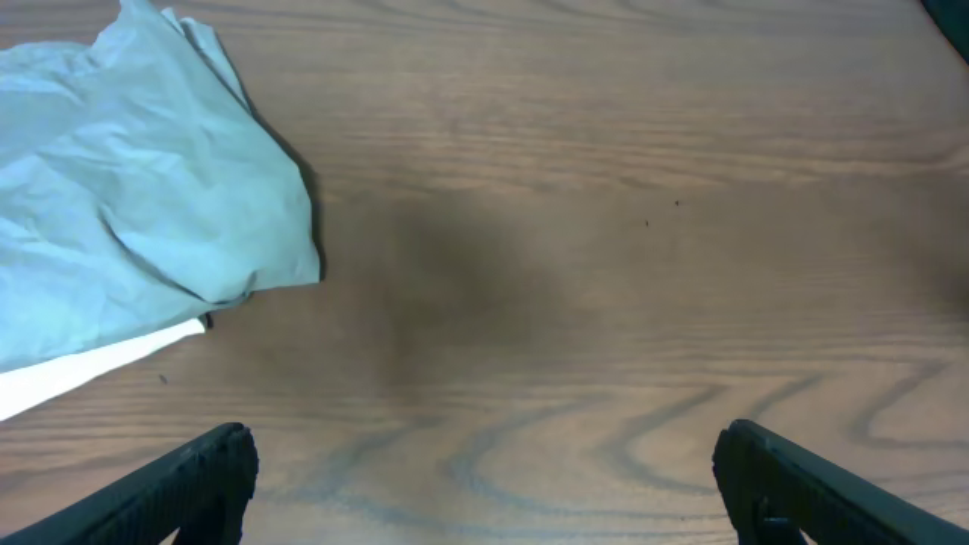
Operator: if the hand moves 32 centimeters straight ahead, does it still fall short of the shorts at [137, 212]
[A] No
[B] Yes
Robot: A
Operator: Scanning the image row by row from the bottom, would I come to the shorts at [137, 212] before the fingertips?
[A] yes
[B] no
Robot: B
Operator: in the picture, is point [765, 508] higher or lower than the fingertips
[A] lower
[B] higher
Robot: A
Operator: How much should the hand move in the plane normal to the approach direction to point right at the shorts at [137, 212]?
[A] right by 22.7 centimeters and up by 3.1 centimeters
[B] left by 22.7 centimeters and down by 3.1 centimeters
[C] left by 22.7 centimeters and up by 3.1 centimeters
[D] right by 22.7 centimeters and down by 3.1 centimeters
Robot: B
